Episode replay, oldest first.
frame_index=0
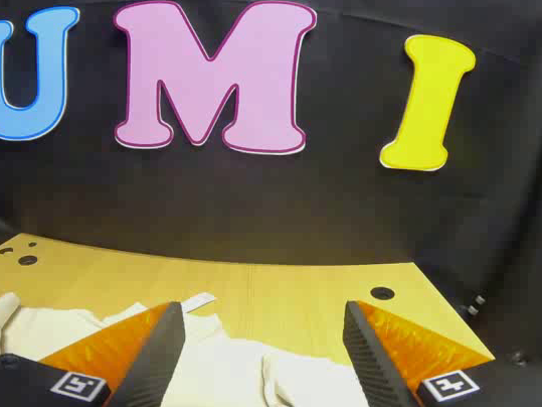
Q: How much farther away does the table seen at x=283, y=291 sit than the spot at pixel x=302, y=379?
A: 279 millimeters
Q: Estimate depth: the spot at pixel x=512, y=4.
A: 475 millimeters
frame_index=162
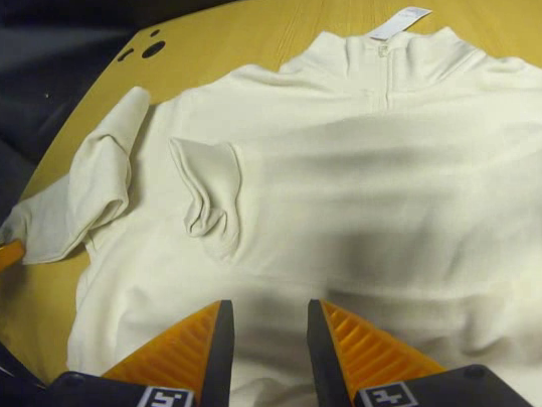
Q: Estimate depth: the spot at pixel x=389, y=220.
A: 215 millimeters
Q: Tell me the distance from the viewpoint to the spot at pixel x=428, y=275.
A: 185 millimeters
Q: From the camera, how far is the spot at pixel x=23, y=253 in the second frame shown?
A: 360 millimeters
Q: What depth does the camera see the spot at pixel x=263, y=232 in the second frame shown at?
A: 250 millimeters
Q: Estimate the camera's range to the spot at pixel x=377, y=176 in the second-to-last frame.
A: 683 millimeters
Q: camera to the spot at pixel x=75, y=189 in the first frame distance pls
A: 657 millimeters
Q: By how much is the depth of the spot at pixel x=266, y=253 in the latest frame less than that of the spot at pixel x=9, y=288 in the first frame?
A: 300 millimeters
